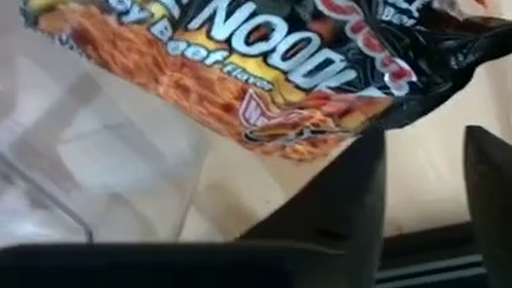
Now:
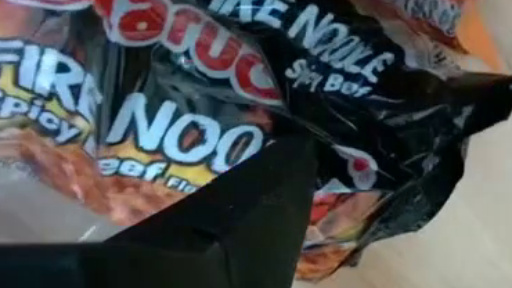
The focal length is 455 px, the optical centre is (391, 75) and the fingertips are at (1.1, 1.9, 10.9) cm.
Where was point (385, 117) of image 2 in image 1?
[427, 43]
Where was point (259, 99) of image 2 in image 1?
[331, 13]
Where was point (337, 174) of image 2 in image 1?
[376, 81]
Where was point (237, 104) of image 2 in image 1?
[309, 13]
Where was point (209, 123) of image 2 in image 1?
[280, 25]
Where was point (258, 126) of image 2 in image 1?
[318, 34]
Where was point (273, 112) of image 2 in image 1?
[335, 25]
